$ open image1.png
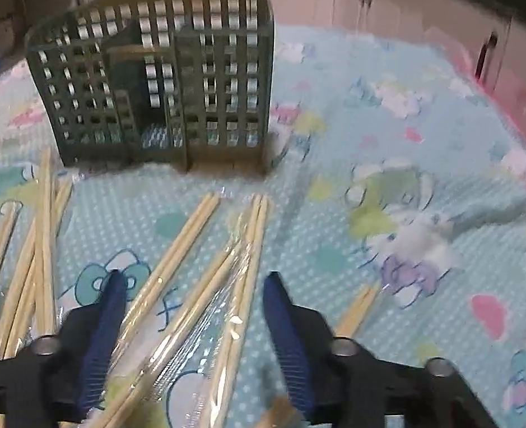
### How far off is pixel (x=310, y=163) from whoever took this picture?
Close to 26.8 centimetres.

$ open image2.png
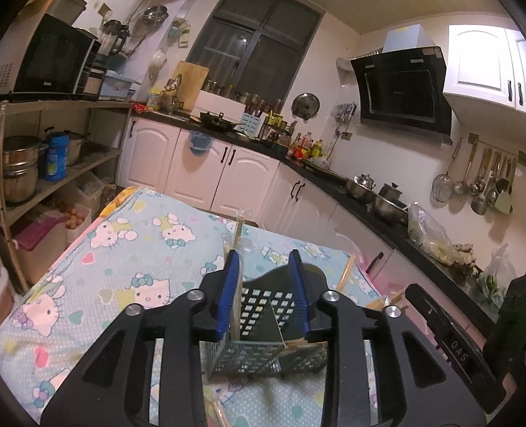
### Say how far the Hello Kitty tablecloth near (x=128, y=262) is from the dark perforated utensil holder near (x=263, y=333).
Looks like 26.2 centimetres.

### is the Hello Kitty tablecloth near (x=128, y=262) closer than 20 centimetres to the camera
No

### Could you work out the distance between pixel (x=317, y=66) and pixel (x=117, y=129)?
~206.4 centimetres

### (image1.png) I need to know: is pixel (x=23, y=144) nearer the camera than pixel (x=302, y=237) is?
No

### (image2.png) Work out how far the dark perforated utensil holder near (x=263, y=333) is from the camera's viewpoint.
About 22.5 centimetres.

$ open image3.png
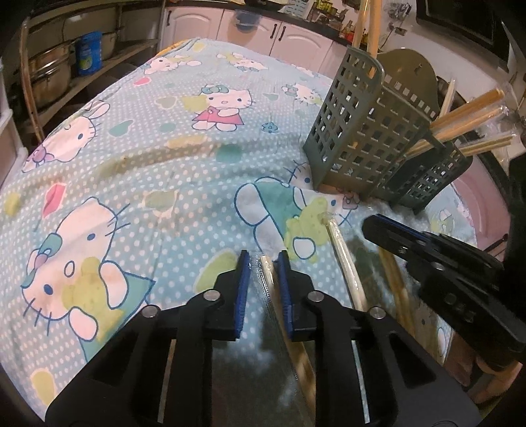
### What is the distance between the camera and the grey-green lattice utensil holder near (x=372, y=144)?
Roughly 14.0 centimetres from the viewpoint.

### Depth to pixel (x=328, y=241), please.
Roughly 14.7 centimetres from the viewpoint.

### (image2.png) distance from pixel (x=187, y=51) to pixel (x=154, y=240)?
Around 202.0 centimetres, point to point.

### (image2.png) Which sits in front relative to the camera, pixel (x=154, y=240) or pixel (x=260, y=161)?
Pixel (x=154, y=240) is closer to the camera.

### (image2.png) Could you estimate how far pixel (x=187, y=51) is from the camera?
Looks like 146.8 centimetres.

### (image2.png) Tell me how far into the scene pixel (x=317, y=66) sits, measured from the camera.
182.7 centimetres, roughly.

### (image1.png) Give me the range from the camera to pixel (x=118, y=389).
Close to 14.1 centimetres.

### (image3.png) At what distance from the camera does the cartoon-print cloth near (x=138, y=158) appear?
About 13.5 centimetres.

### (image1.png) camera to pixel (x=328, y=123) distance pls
Roughly 31.9 centimetres from the viewpoint.

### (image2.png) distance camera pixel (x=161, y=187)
I'd say 150.5 centimetres.

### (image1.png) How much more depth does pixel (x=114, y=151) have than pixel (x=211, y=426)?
Looks like 12.5 centimetres.

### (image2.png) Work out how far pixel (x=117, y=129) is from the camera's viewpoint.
Its depth is about 116.9 centimetres.

